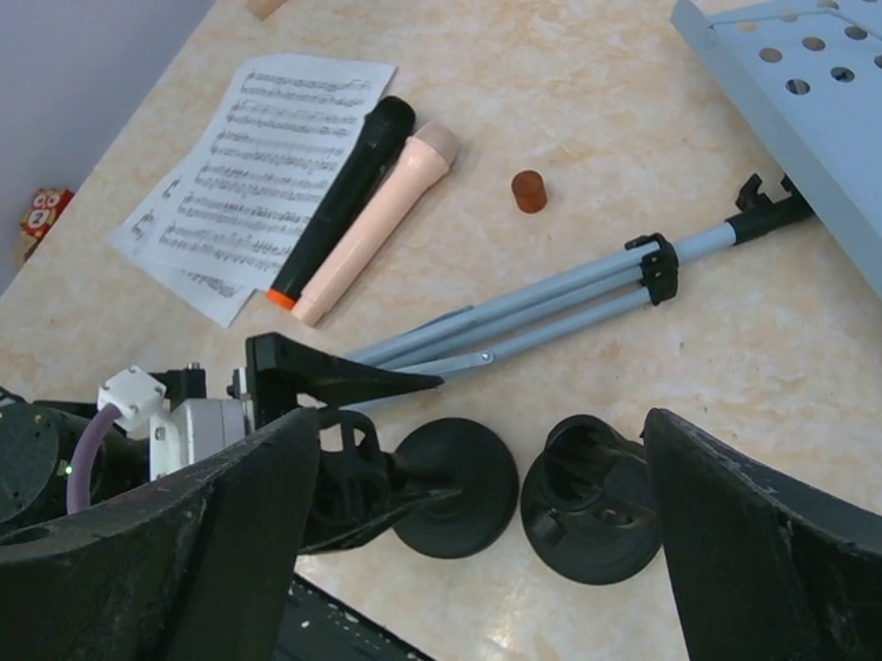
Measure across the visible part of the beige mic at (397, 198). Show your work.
Actual span ~ 23.1 cm
Edge pixels: (309, 325), (446, 128)
Span in the image = sqrt((446 - 309)**2 + (325 - 128)**2) = 240 px
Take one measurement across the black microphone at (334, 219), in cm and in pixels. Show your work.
Actual span ~ 23.7 cm
Edge pixels: (286, 307), (401, 100)
Span in the image = sqrt((401 - 286)**2 + (307 - 100)**2) = 237 px
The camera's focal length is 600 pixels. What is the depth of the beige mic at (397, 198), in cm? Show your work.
Depth = focal length * actual span / span in the image = 600 * 23.1 / 240 = 57.8 cm
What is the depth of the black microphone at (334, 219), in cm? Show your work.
Depth = focal length * actual span / span in the image = 600 * 23.7 / 237 = 60.0 cm
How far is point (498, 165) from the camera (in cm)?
59.7
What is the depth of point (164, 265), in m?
0.645
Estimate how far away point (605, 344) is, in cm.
50.7
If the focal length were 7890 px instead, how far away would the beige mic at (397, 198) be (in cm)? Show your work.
Depth = focal length * actual span / span in the image = 7890 * 23.1 / 240 = 759.4 cm
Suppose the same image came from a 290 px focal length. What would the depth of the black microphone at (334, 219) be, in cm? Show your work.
Depth = focal length * actual span / span in the image = 290 * 23.7 / 237 = 29.0 cm
